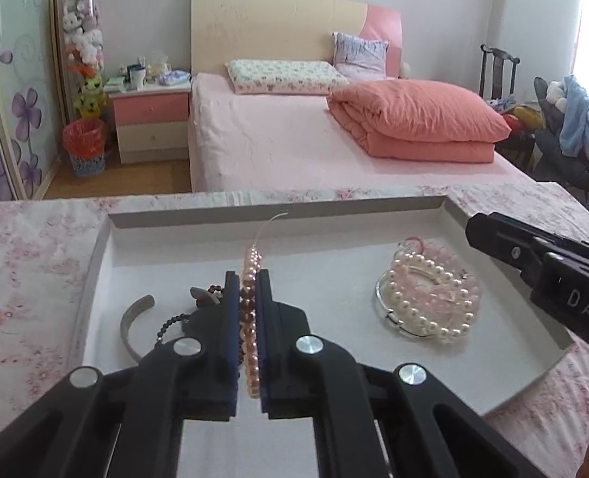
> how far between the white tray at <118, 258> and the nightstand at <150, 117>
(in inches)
66.8
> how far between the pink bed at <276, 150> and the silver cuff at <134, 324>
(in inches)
39.4
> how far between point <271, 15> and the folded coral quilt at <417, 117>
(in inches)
50.0
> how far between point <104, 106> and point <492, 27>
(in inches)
128.0
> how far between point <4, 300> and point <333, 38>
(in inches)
89.0
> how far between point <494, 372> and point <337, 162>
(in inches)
38.8
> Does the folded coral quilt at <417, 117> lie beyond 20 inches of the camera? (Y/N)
Y
